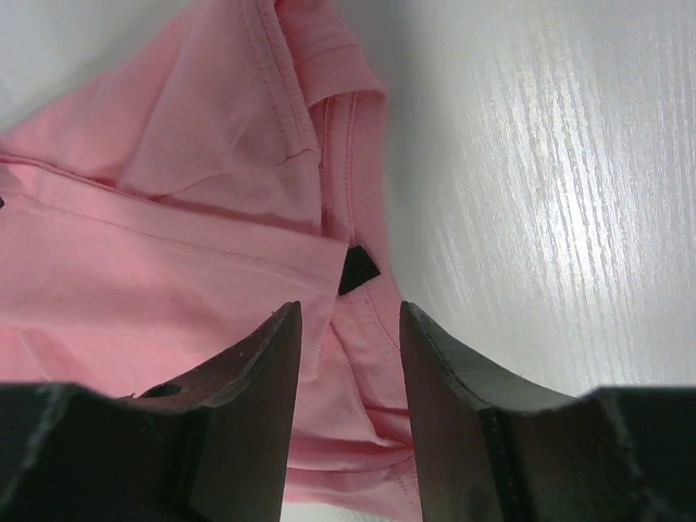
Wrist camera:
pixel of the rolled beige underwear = Not in the image.
